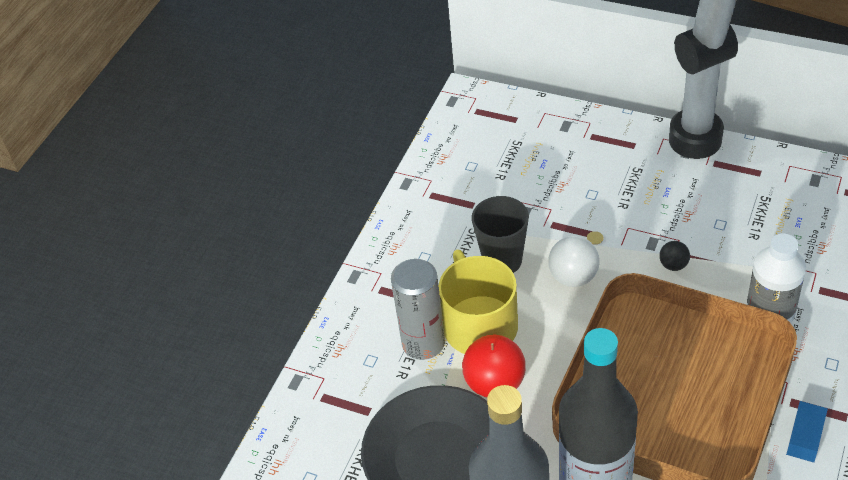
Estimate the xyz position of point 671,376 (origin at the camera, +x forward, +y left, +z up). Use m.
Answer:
(1.431, -0.288, -0.159)

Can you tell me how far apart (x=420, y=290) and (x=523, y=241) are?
0.194m

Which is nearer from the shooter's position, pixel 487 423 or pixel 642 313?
pixel 487 423

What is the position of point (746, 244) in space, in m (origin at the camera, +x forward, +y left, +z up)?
(1.554, -0.407, -0.006)

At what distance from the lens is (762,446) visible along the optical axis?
1323 mm

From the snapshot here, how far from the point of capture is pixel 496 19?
5.733ft

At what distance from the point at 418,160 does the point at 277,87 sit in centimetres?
120.2

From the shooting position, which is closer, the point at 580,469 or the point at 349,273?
the point at 580,469

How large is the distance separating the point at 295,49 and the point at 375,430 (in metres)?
1.676

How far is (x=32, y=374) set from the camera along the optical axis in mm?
2353

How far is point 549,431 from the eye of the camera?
1.400 metres

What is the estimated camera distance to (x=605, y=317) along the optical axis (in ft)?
4.903

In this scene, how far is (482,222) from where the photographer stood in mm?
1541

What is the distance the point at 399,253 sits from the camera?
1.593 metres

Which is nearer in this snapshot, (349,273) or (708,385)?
(708,385)

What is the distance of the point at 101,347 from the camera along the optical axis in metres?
2.381

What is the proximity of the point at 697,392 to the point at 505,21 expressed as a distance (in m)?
0.619
